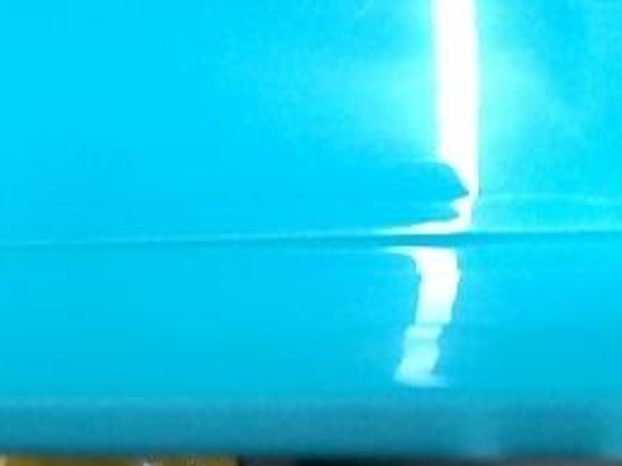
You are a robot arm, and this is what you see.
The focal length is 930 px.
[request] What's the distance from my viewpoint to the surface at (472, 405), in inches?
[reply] about 2.5 in
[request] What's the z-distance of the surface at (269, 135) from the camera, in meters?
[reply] about 0.157 m
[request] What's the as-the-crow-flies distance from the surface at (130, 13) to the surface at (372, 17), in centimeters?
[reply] about 4.0 cm
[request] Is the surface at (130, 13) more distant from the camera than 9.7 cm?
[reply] yes
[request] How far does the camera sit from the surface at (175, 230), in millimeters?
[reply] about 157 mm
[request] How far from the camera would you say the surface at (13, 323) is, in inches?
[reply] about 4.3 in
